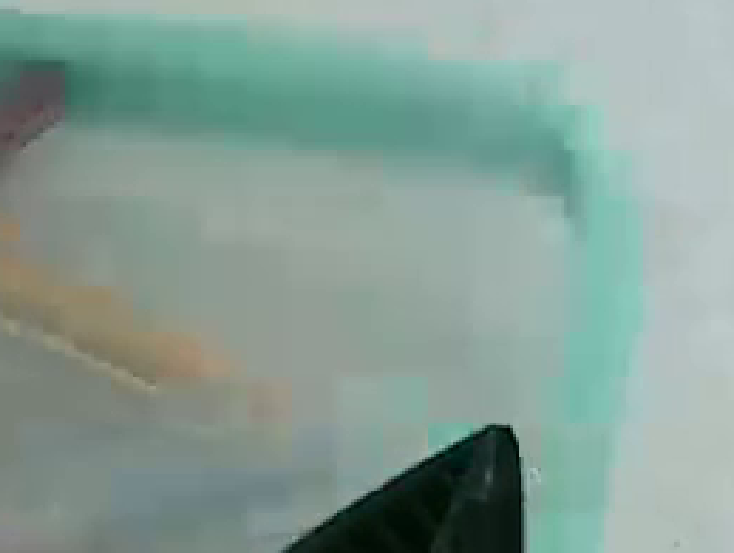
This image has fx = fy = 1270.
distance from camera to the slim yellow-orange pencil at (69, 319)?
27.4 cm
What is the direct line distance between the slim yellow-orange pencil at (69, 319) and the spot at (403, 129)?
7.9 cm
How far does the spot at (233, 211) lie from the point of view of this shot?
27.9 cm
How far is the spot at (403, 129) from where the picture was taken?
28.1 cm
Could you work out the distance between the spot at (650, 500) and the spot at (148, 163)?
12.8 cm
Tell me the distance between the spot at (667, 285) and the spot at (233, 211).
9.3 cm
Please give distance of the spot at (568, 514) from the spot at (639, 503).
1.4 cm
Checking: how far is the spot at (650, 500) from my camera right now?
24.8 cm
